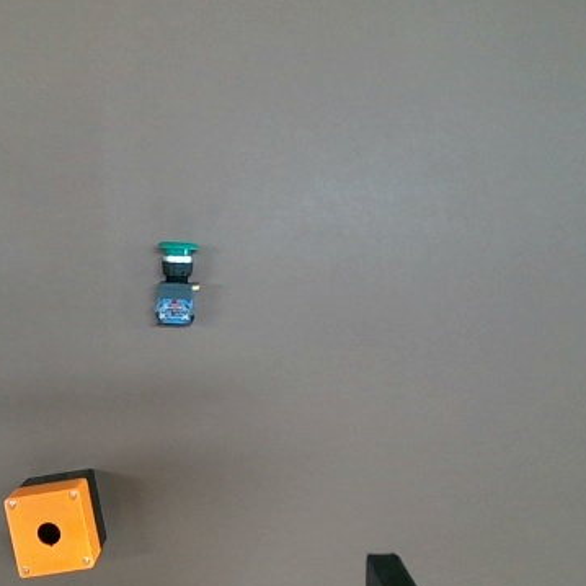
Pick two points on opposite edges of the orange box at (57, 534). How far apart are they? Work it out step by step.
Physical size ≈ 9.2 cm
Edges: (47, 477), (64, 571)
Size in pixels = √((64 - 47)² + (571 - 477)²) = 96 px
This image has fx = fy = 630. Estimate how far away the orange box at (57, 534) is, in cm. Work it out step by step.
Depth = focal length × physical size / size in pixels = 630 × 9.2 / 96 = 60.4 cm
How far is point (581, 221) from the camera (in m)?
0.60
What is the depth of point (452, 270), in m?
0.61
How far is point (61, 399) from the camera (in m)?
0.64
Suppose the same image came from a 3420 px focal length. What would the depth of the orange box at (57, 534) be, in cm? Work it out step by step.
Depth = focal length × physical size / size in pixels = 3420 × 9.2 / 96 = 327.7 cm
